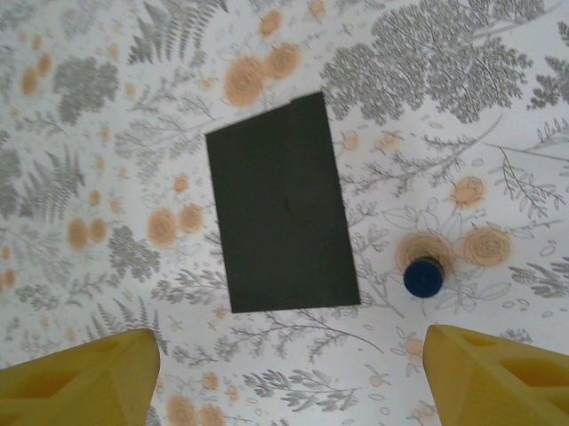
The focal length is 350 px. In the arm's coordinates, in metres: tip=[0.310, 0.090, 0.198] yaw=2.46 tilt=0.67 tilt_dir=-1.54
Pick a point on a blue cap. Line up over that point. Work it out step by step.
Blue cap: at (423, 277)
Going straight down, the gripper lands at: (403, 270)
Offset right in the picture ≈ 0.016 m
Offset up in the picture ≈ -0.002 m
Picture right, in the arm's axes = (cos(yaw), sin(yaw)) = (cos(2.46), sin(2.46)) = (-0.777, 0.630)
Picture up, in the arm's axes = (-sin(yaw), cos(yaw)) = (-0.630, -0.777)
Move = offset right × picture right + offset up × picture up = 0.016 × (-0.777, 0.630) + (-0.002) × (-0.630, -0.777) = (-0.011, 0.012) m
New position = tip + move = (0.310, 0.090) + (-0.011, 0.012) = (0.299, 0.102) m
Distance to move = √((-0.011)² + 0.012²) = 0.016 m
Lined up to begin with (within 0.02 m)? 0.016 < 0.02, so yes
